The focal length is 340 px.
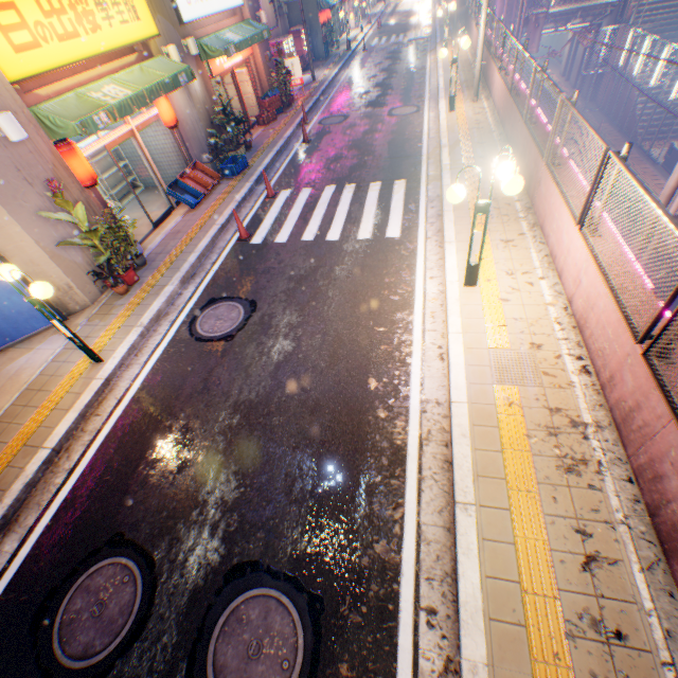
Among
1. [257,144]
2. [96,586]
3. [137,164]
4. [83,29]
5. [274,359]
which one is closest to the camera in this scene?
[96,586]

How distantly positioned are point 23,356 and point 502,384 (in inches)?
372

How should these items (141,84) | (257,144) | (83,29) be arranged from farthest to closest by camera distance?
(257,144), (141,84), (83,29)

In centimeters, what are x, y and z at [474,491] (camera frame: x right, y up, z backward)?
(163, -183, -409)

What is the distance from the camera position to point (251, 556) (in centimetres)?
419

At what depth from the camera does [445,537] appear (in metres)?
3.98

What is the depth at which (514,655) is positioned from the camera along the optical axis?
10.2ft

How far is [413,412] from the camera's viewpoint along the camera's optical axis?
5.14m

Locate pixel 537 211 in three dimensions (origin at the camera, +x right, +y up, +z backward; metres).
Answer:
(4.36, 2.80, -7.44)

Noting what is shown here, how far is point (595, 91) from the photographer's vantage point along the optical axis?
26.8 metres

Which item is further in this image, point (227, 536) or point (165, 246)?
point (165, 246)

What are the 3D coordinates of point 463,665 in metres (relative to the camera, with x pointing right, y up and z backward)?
(1.14, -3.01, -3.12)

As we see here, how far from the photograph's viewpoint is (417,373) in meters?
5.60

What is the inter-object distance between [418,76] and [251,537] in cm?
2276

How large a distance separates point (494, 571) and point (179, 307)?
755 centimetres

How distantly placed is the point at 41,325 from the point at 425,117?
14971 millimetres

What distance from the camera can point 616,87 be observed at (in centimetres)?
2405

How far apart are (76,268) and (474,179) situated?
10.2 m

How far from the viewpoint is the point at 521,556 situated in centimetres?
358

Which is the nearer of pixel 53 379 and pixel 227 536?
pixel 227 536

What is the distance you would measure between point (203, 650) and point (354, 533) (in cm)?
198

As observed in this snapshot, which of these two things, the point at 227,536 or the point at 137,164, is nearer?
the point at 227,536

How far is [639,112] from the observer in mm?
20812
